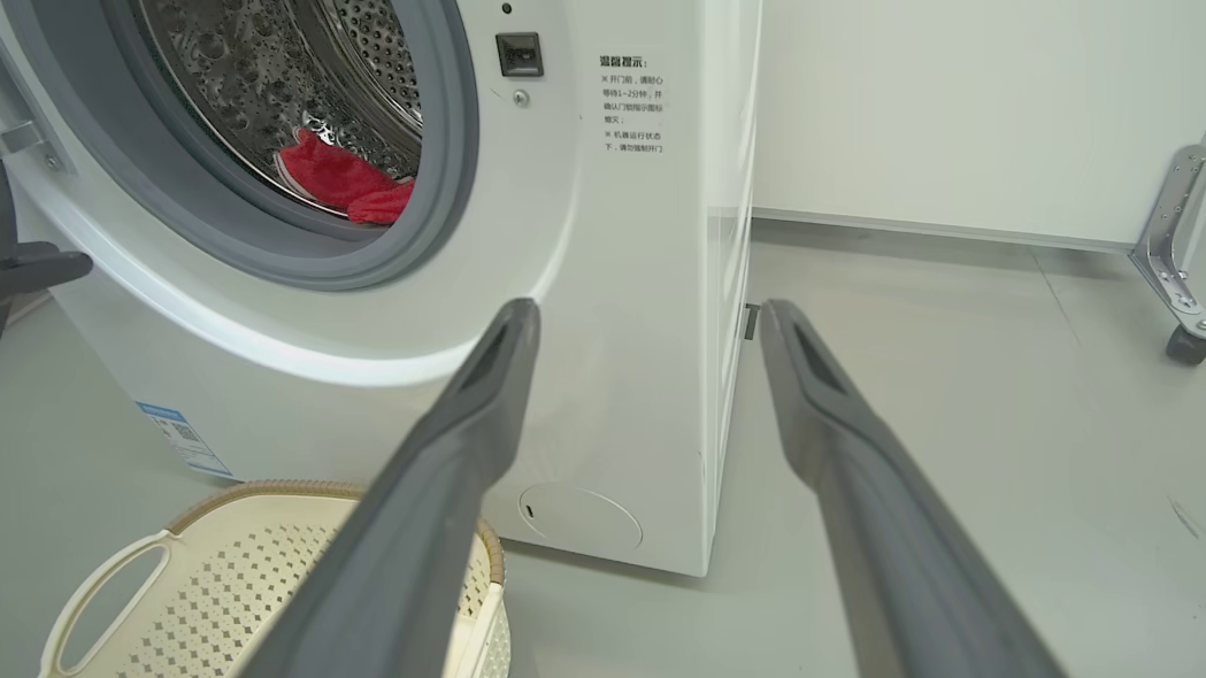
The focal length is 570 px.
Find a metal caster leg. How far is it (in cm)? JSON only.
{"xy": [1192, 341], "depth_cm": 65.2}
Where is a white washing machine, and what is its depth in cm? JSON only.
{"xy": [476, 10], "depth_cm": 26.2}
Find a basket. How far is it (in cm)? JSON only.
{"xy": [242, 545], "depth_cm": 45.2}
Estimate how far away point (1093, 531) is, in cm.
51.1
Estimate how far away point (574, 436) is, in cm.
39.5
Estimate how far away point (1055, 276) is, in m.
0.828
